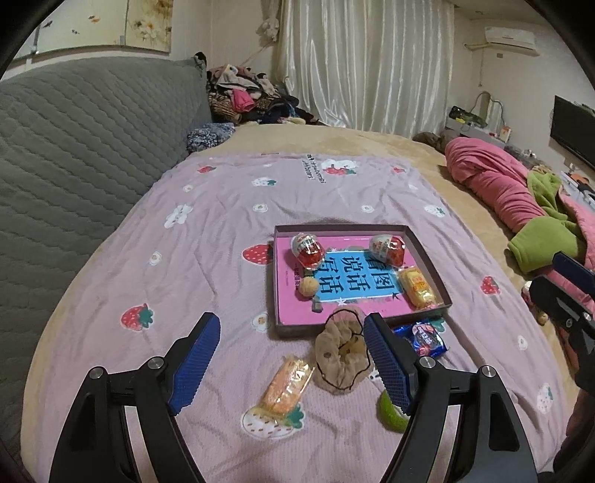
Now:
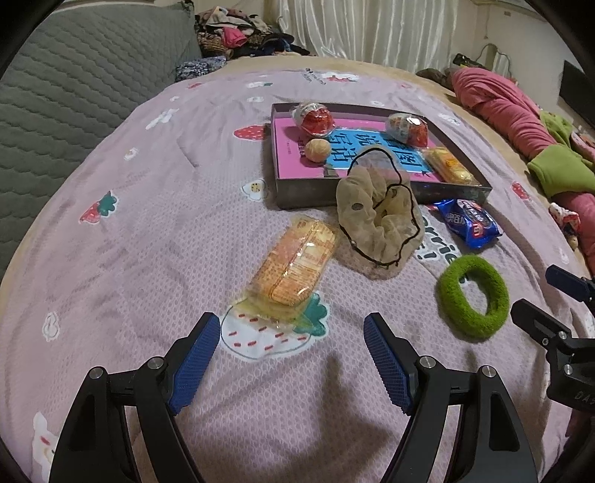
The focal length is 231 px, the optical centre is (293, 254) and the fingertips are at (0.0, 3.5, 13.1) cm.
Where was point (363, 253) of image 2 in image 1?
[329, 382]
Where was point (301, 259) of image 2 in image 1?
[289, 388]
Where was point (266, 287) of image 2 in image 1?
[269, 404]
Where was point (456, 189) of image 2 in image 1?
[415, 316]
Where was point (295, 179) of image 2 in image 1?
[289, 325]
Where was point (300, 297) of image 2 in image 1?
[288, 410]
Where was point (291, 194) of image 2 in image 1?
[287, 330]
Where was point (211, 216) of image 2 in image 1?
[231, 347]
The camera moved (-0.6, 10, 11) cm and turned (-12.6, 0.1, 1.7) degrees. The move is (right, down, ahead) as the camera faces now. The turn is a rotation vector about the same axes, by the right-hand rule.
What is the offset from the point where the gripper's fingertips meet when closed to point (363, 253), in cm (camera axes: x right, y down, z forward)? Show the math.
In image 1: (329, 382)
Lens distortion: too large to triangulate
Depth ≈ 17.2 cm
Right of the camera ≈ 5.4 cm
Down from the camera ≈ -0.1 cm
Offset = (right, down, depth) - fingertips = (5.4, -0.1, 17.2) - (0.0, 3.5, 13.1) = (5.4, -3.6, 4.1) cm
Would the fingertips close on that exact spot? no
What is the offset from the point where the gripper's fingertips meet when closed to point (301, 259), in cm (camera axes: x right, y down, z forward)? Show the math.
In image 1: (289, 388)
Lens distortion: too large to triangulate
Depth ≈ 15.9 cm
Right of the camera = (x - centre x) · depth / focal length = (301 - 293) · 15.9 / 231 = 0.6 cm
Down from the camera = (y - centre y) · depth / focal length = (259 - 254) · 15.9 / 231 = 0.3 cm
Offset = (right, down, depth) - fingertips = (0.6, 0.3, 15.9) - (0.0, 3.5, 13.1) = (0.6, -3.2, 2.8) cm
Would the fingertips close on that exact spot? no
